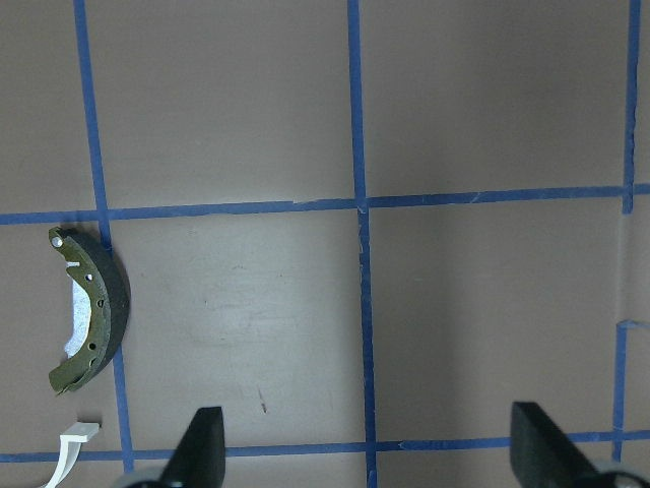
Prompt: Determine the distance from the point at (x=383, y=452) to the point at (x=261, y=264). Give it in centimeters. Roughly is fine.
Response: 22 cm.

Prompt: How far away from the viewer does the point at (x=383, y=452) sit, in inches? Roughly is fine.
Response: 18 in.

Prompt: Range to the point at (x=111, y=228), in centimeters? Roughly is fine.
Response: 43 cm.

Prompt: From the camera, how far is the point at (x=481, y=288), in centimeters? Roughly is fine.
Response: 44 cm.

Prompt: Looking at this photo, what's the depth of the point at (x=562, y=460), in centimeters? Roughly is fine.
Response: 11 cm.

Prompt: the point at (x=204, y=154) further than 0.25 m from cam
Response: Yes.

